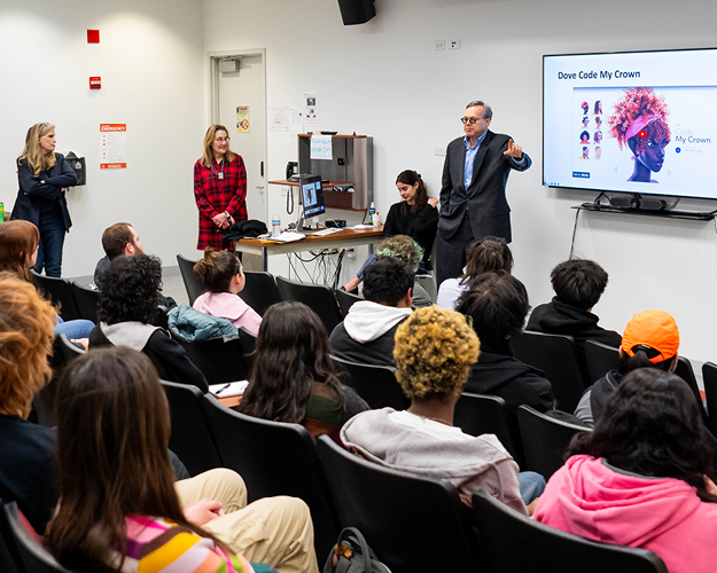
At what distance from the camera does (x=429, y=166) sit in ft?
22.0

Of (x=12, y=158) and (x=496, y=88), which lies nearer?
(x=496, y=88)

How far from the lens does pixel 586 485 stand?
1.55 m

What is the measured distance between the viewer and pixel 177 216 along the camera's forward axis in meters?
8.70

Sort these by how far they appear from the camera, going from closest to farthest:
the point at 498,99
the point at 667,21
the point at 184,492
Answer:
the point at 184,492 → the point at 667,21 → the point at 498,99

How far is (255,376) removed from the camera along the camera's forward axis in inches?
88.3

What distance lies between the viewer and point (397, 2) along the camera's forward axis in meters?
6.77

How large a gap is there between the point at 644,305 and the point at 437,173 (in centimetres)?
212

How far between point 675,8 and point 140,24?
546 cm

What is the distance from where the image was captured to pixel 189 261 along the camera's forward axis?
510cm

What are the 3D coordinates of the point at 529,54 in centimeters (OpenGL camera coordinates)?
(130, 177, -585)

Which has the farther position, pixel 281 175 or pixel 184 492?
pixel 281 175

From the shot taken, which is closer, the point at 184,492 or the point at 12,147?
the point at 184,492

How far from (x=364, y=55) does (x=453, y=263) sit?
234 centimetres

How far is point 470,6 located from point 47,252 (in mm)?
4162

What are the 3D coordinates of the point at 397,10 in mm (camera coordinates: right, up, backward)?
(344, 2437, -6781)

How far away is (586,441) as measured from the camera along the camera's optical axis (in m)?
1.63

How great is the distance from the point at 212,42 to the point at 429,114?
10.6ft

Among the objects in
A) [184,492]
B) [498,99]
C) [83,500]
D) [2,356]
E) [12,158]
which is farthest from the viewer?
[12,158]

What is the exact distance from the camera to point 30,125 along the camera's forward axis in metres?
7.45

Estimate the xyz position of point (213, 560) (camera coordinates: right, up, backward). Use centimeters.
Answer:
(-25, -48, -133)

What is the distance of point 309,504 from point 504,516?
73cm

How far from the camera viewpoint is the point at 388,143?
7035 mm
